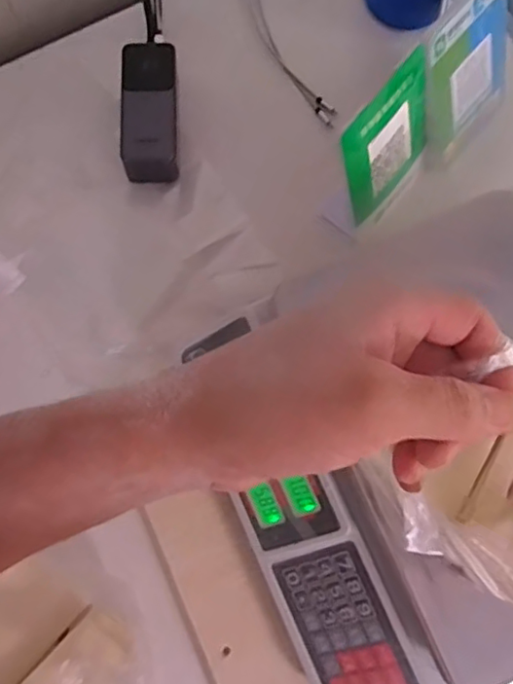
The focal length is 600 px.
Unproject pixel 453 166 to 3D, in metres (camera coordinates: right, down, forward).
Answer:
(0.207, -0.186, 0.644)

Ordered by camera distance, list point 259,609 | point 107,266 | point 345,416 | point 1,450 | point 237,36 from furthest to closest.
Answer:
point 237,36 → point 107,266 → point 259,609 → point 1,450 → point 345,416

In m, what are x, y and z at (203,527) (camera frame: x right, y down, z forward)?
(-0.047, 0.162, 0.537)

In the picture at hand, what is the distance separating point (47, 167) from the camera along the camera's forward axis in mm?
607

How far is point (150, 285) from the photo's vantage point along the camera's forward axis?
23.12 inches

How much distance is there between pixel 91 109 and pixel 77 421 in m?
0.495

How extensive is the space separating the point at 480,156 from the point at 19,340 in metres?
0.512

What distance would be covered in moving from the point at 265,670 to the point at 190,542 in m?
0.123

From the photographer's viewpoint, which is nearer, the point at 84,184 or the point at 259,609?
the point at 259,609

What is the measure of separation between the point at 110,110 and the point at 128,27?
9.8 cm

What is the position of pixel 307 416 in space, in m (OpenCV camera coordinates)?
(0.017, 0.025, 0.208)

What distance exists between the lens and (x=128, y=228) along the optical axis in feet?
1.955

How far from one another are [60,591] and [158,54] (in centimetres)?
51.2

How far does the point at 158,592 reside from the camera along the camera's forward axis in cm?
53.0

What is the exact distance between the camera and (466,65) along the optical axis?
55.5 centimetres

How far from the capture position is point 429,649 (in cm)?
46.0

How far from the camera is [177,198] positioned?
23.79 inches

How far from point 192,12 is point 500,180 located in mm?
383

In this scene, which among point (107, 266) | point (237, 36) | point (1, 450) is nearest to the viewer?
point (1, 450)

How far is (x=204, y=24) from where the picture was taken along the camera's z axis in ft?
2.140

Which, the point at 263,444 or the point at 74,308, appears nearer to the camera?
the point at 263,444

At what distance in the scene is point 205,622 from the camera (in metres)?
0.529

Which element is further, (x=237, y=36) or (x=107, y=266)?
(x=237, y=36)
